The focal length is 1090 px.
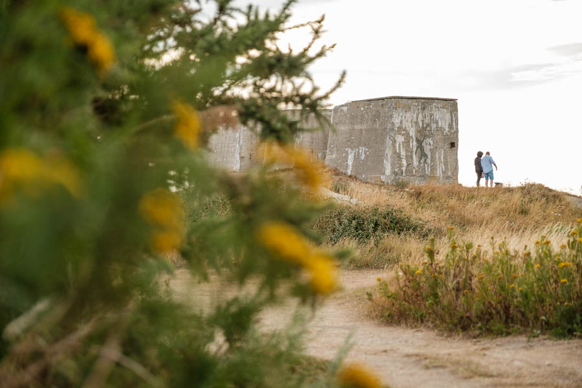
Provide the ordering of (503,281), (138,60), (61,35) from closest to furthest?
(61,35), (138,60), (503,281)

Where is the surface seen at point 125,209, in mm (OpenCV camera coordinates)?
(-248, 24, 1634)

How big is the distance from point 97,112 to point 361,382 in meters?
1.85

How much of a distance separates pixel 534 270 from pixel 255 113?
514cm

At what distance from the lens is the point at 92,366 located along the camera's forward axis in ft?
9.42

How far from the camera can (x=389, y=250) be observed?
18625mm

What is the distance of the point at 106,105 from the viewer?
157 inches

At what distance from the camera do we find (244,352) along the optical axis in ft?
14.4

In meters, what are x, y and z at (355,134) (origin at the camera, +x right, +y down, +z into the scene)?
(2.53, -2.33, 42.66)

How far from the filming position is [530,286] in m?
9.20

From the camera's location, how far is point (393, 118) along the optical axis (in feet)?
131

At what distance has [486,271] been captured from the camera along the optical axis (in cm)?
998

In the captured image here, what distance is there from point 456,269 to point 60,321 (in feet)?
26.6

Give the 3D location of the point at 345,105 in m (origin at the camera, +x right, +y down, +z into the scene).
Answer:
(2.20, -3.55, 44.00)

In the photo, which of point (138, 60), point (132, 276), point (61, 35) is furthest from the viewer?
point (138, 60)

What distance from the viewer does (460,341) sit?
29.5ft

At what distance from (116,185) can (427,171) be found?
39.2m

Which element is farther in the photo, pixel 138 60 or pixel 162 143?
pixel 138 60

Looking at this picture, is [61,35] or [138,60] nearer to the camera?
[61,35]

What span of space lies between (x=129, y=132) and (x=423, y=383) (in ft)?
16.0

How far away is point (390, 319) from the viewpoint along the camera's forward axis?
1055 cm

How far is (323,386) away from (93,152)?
5.44ft

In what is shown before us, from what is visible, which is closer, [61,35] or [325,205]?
[61,35]
